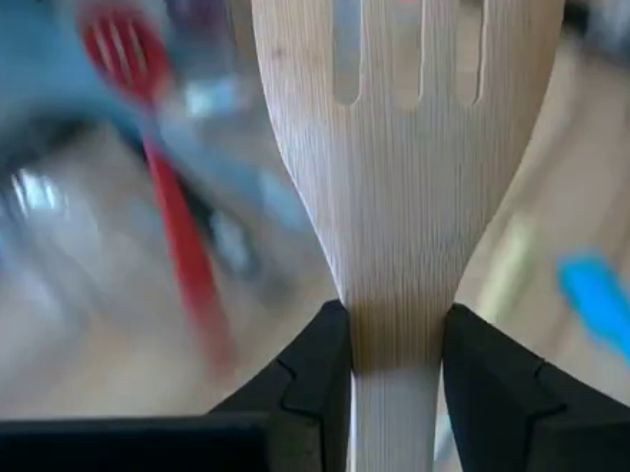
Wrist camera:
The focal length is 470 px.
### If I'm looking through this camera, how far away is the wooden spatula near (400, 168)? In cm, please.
7.5 centimetres

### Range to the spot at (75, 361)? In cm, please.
30.0 centimetres

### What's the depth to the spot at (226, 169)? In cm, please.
32.1 centimetres

